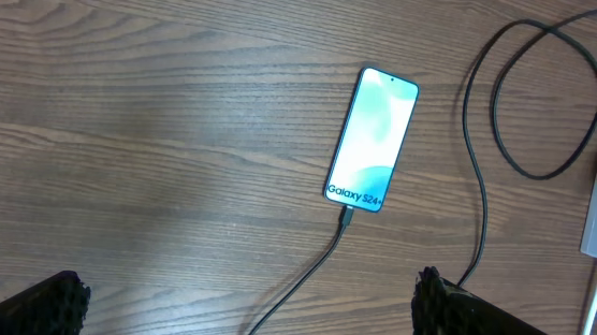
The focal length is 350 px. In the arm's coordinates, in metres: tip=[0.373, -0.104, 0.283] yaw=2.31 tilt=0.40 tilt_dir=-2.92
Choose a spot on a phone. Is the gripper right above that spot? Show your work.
Phone: pixel (386, 93)
Spot straight below the gripper: (197, 170)
Offset right in the image ≈ 0.212 m
Offset up in the image ≈ 0.087 m
Image right, in the arm's axes = (cos(yaw), sin(yaw)) = (cos(2.31), sin(2.31)) = (-0.674, 0.739)
Image up, in the arm's axes = (-sin(yaw), cos(yaw)) = (-0.739, -0.674)
Move = offset right × image right + offset up × image up = 0.212 × (-0.674, 0.739) + 0.087 × (-0.739, -0.674) = (-0.207, 0.098) m
Goal = tip + move = (0.373, -0.104) + (-0.207, 0.098) = (0.166, -0.006) m
Length of the move = √((-0.207)² + 0.098²) = 0.229 m
Lined up (within 0.02 m)? 0.229 ≥ 0.02, so no
